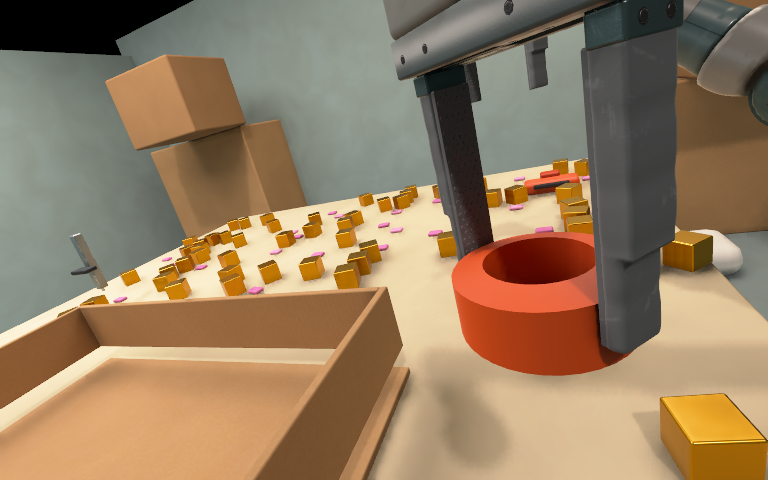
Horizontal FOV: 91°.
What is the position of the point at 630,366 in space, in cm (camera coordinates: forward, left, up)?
(62.6, -40.8, -21.0)

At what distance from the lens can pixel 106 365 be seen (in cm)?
108.3

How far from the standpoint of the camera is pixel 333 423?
0.487 m

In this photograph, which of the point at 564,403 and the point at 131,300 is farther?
the point at 131,300

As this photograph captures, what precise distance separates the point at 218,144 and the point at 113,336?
2.780 metres

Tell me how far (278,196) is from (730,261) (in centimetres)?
335.1

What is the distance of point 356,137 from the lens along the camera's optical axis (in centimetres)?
363.2

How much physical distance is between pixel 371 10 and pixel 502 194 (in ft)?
7.514

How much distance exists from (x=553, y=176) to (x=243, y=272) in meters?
1.412

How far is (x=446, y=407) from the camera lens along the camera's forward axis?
2.105ft

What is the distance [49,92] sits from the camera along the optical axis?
3.420m

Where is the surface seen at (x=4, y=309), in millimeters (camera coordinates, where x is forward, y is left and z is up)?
(2986, 2997, -549)

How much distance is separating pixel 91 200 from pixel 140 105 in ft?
4.505

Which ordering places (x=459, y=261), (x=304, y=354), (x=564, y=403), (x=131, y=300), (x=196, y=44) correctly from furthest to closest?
(x=196, y=44), (x=131, y=300), (x=304, y=354), (x=564, y=403), (x=459, y=261)

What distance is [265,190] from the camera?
3.527m

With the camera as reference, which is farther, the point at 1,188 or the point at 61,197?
the point at 61,197

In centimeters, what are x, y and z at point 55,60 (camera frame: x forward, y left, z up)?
(349.0, 303.3, 165.7)

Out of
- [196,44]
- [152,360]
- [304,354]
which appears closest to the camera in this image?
[304,354]

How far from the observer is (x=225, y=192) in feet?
11.973

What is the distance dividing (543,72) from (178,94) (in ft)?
9.632

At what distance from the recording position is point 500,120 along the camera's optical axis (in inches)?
123.82

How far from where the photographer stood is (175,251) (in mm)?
2422

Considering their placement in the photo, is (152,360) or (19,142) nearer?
(152,360)
